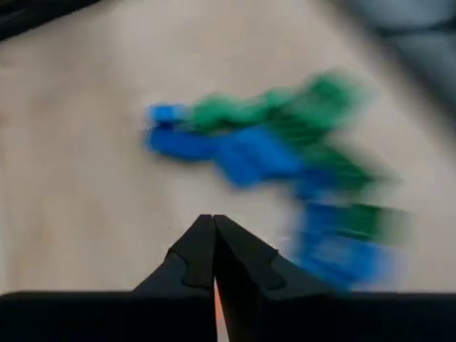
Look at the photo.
Does the blue block seen at [189, 146] stretch wider than 60mm?

nope

What's the physical length of the blue block seen at [189, 146] in millimeters?

approximately 76mm

